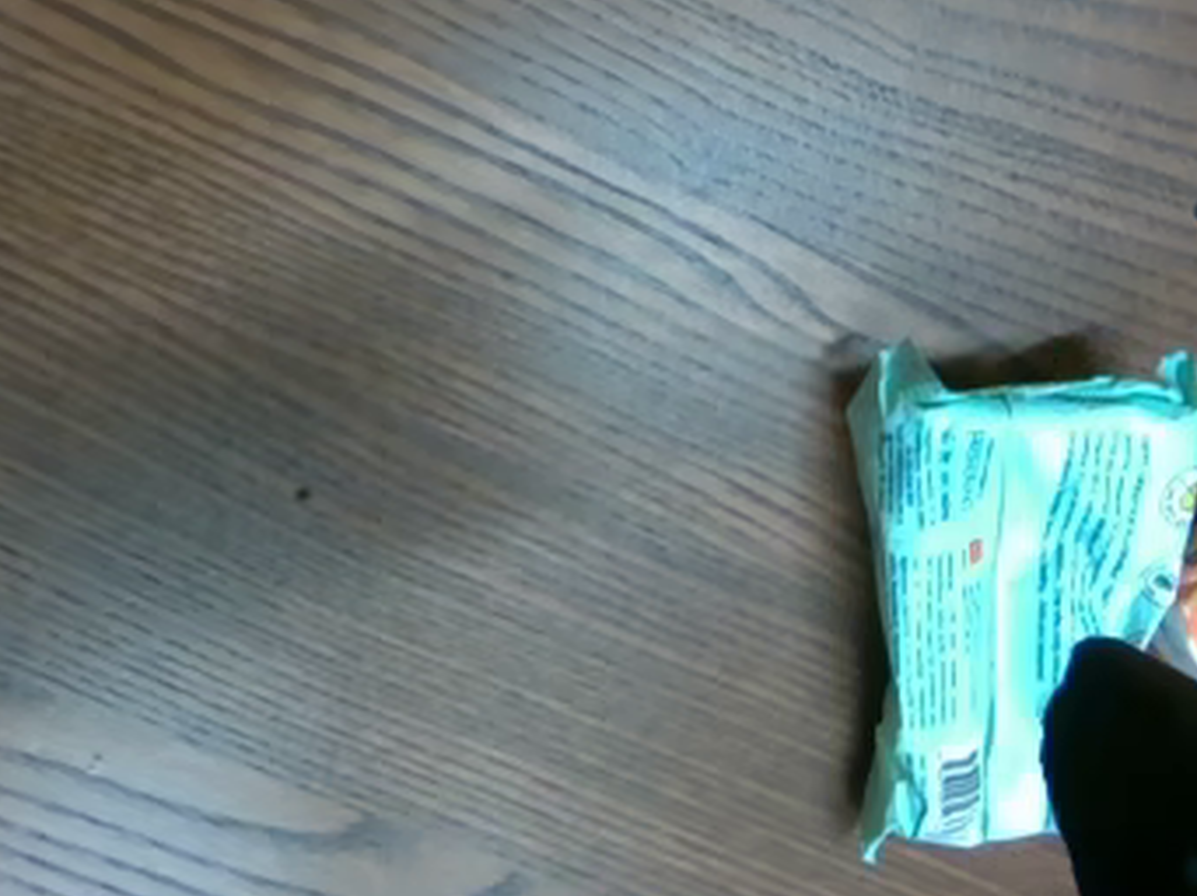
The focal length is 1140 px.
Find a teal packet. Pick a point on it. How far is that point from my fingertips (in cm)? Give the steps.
Where the fingertips would meet: pixel (486, 690), depth ≈ 9.5 cm
Teal packet: pixel (1034, 477), depth ≈ 23.8 cm
Ahead = object depth - fingertip depth = 23.8 - 9.5 = 14.3 cm
Right of the fingertips ≈ 11.4 cm
Down from the fingertips ≈ 0.6 cm
Straight-line distance = √(ahead² + right² + down²) = √(14.3² + 11.4² + 0.6²) = 18.3 cm
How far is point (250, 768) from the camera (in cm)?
26.2
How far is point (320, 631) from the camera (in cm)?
25.9
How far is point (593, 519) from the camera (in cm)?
26.2
